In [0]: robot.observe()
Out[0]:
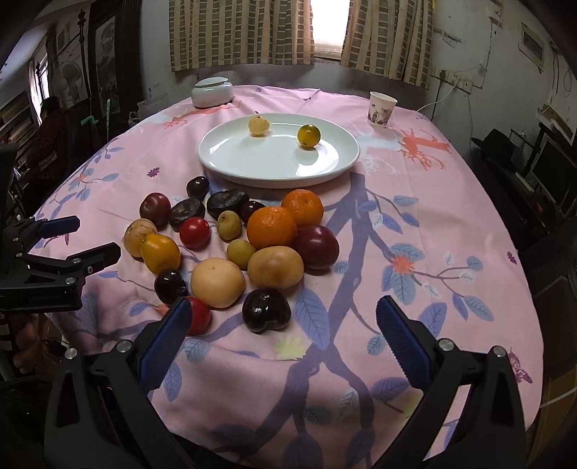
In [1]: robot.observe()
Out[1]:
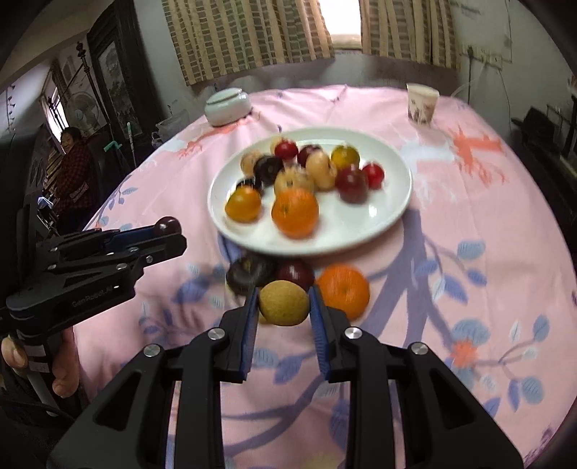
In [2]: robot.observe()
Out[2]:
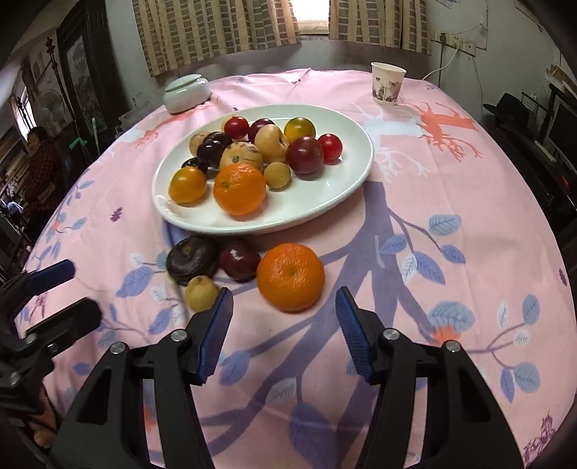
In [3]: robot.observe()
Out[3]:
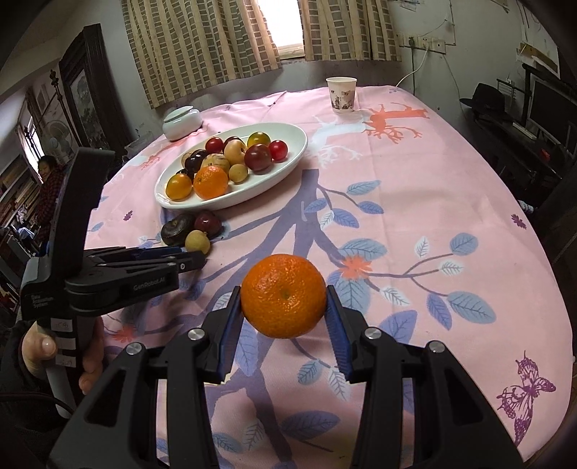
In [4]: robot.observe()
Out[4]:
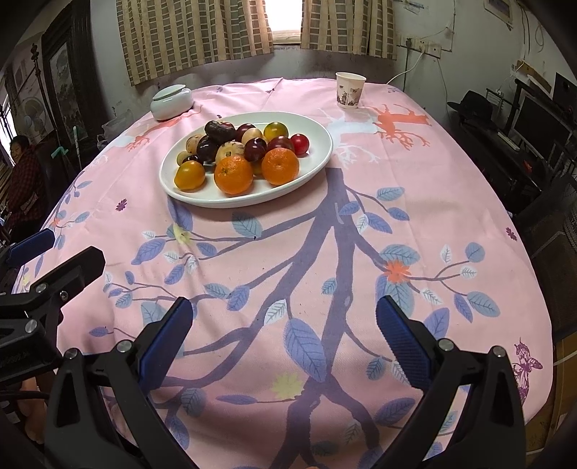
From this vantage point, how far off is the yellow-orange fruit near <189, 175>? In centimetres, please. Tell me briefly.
Close to 25.9 cm.
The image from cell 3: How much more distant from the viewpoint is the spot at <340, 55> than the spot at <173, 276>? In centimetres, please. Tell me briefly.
About 61.7 cm further away.
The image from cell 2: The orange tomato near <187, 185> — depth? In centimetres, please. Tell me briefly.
Somewhere near 20.4 cm.
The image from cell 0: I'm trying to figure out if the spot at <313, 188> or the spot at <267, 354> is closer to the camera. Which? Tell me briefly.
Looks like the spot at <267, 354>.
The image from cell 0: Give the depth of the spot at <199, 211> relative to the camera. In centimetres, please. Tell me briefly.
Looks like 23.1 cm.
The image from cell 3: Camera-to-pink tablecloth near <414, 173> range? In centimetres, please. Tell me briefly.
Approximately 23.7 cm.
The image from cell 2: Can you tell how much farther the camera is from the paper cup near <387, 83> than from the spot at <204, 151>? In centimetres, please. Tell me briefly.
Something like 10.2 cm.
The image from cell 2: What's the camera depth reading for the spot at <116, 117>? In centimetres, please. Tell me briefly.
Its depth is about 110.1 cm.
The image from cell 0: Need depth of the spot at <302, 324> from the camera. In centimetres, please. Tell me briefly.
The spot at <302, 324> sits about 16.8 cm away.
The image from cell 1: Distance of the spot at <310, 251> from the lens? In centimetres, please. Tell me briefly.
Roughly 18.1 cm.
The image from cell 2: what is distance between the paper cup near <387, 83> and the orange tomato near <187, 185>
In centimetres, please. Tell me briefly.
roughly 39.6 cm
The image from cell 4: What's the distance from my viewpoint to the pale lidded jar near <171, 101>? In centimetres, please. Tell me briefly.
About 48.4 cm.
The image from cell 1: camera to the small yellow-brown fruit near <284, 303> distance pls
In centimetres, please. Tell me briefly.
Roughly 10.8 cm.
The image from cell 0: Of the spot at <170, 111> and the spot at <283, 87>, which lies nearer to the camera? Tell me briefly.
It's the spot at <170, 111>.
